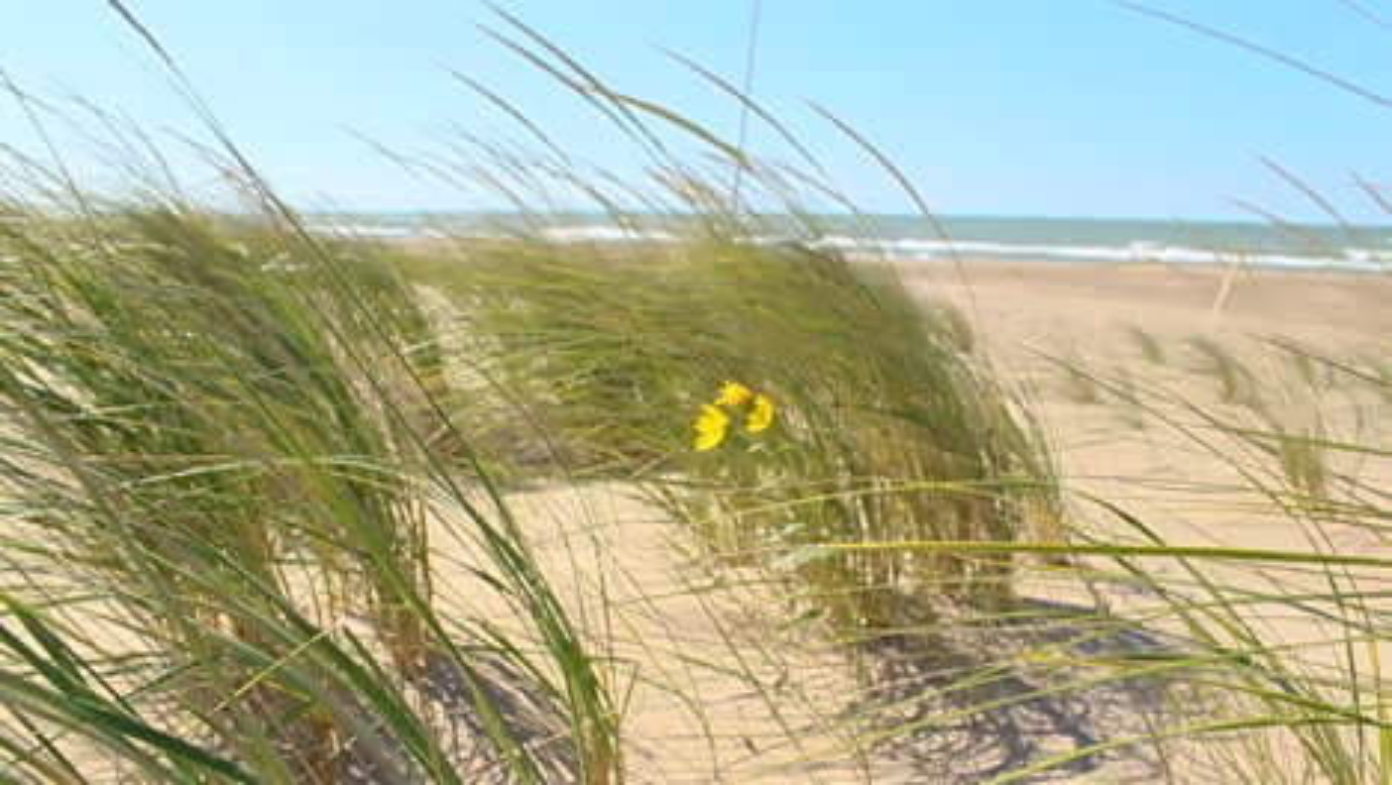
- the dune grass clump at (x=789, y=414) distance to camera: 151.2 in
